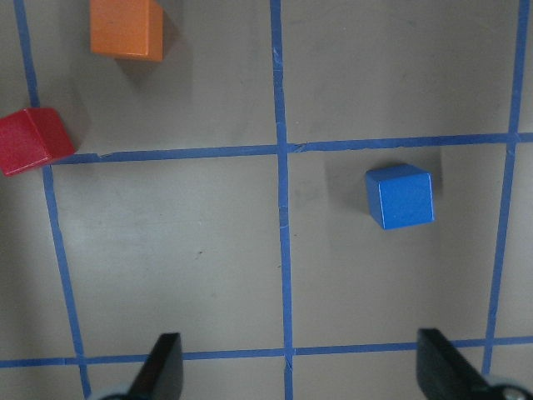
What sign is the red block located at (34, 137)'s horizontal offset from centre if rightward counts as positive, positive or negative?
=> negative
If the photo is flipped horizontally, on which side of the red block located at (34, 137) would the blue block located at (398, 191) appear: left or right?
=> left
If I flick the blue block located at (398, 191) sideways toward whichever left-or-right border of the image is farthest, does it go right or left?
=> left
